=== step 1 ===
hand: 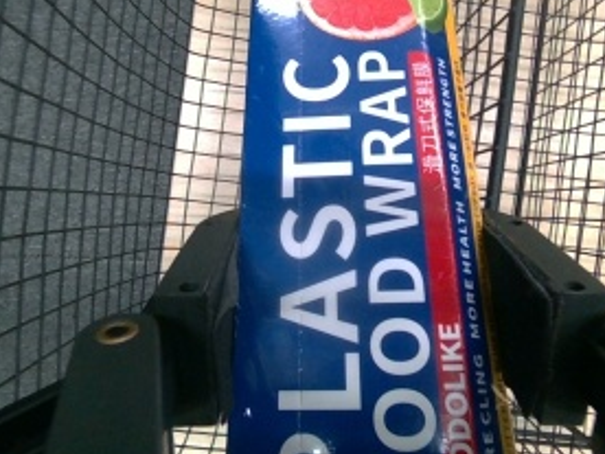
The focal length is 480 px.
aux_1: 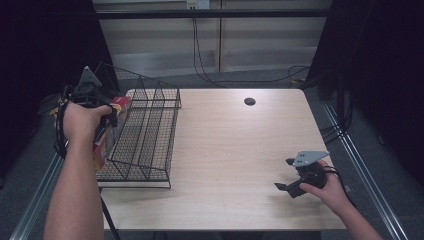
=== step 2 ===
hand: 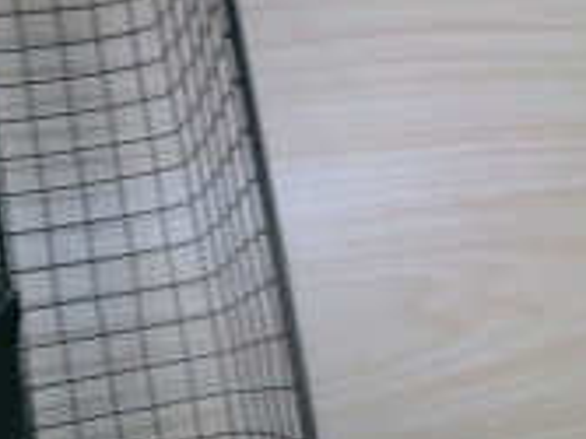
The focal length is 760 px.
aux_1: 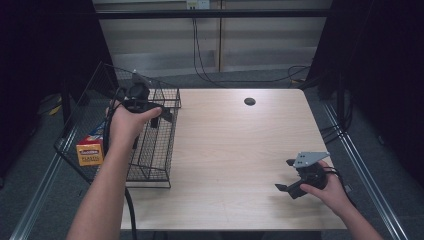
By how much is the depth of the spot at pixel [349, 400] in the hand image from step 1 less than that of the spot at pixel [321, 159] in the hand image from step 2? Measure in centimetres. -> 24.4 centimeters.
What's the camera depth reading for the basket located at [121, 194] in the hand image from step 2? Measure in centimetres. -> Around 29.3 centimeters.
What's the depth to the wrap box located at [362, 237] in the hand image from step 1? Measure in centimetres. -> Around 8.4 centimeters.
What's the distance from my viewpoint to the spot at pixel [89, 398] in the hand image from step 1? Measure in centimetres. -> Around 5.6 centimeters.
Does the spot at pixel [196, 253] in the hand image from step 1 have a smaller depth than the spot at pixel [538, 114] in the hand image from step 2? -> Yep.
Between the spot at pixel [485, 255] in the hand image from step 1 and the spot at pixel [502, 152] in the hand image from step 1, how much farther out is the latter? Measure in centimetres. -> Around 4.3 centimeters.
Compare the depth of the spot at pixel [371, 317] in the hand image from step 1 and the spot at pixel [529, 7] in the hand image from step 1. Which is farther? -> The spot at pixel [529, 7] in the hand image from step 1.
